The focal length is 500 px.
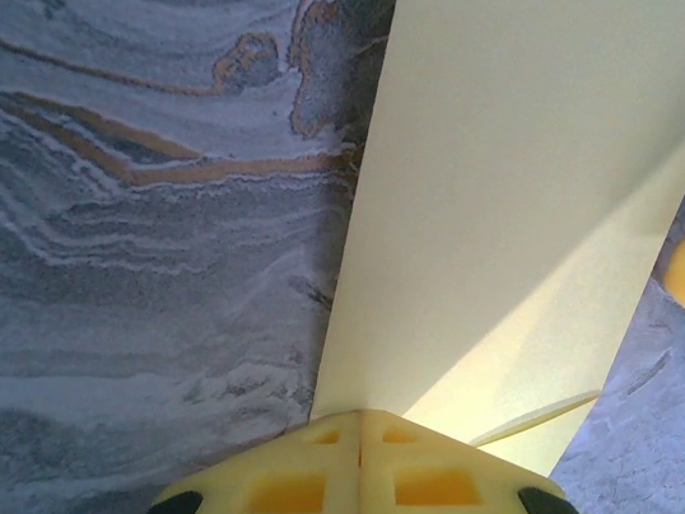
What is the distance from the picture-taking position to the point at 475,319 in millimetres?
100

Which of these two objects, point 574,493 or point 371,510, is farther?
point 574,493

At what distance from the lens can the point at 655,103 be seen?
0.113 metres

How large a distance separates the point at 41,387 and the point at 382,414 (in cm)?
5.2

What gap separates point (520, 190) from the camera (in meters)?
0.095

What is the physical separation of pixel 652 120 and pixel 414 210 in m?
0.072

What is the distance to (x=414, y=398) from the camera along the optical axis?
98mm

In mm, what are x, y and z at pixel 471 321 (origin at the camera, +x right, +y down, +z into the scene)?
(26, 13, 100)

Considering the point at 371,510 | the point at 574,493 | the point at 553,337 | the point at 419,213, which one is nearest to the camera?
the point at 371,510

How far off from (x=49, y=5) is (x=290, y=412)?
0.066 meters

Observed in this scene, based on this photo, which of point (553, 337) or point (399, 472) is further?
point (553, 337)

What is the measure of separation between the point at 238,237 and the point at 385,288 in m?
0.028

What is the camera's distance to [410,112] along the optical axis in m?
0.078

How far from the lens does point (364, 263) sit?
83 mm

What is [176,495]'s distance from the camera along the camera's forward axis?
6.5 centimetres

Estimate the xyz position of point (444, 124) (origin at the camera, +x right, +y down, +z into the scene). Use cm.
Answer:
(1.7, -2.2, 8.2)

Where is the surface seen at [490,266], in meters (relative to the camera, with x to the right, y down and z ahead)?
(0.029, 0.002, 0.098)

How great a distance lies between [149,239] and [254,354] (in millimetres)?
24

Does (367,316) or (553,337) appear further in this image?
(553,337)

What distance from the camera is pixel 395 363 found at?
0.303 feet

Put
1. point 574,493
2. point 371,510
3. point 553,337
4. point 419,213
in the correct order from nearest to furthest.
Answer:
point 371,510 → point 419,213 → point 553,337 → point 574,493

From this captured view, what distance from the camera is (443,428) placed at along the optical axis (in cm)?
10.6

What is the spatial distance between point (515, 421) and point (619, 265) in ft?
0.158
